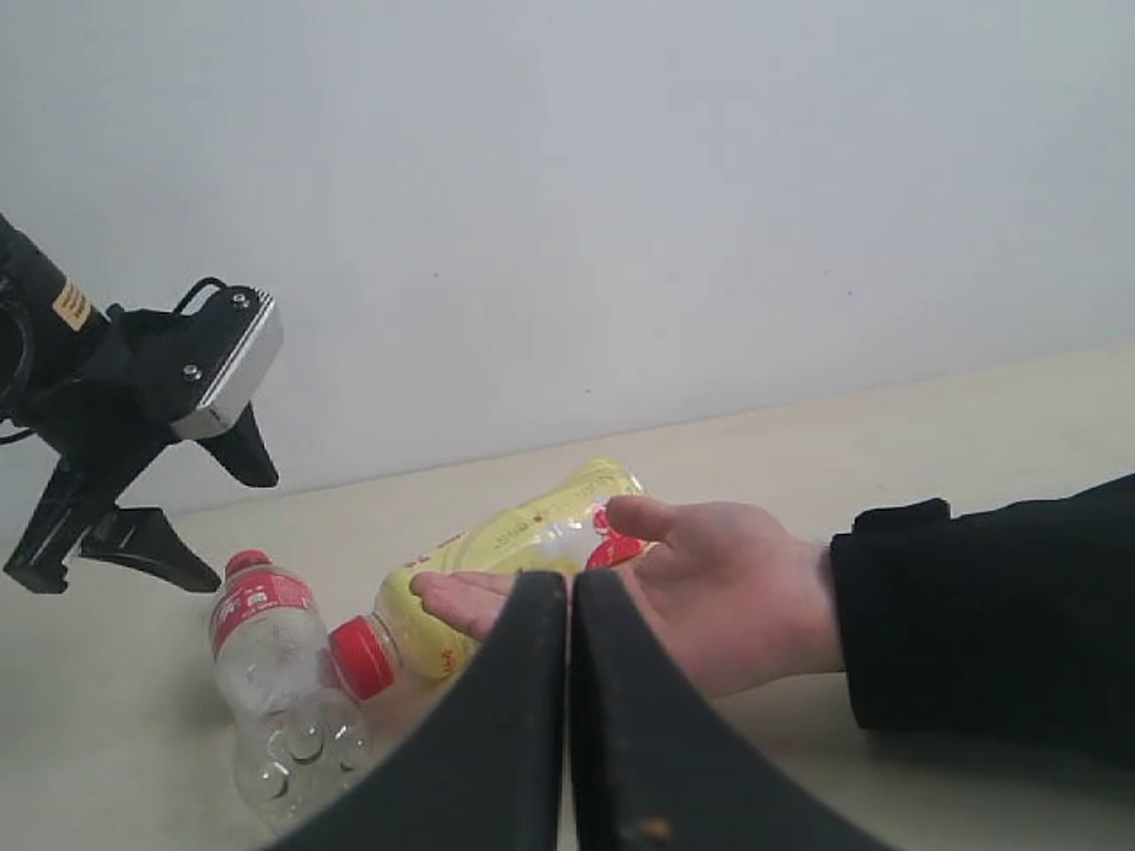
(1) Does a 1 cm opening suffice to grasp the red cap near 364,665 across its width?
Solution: nope
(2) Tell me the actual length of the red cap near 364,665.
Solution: 3.9 cm
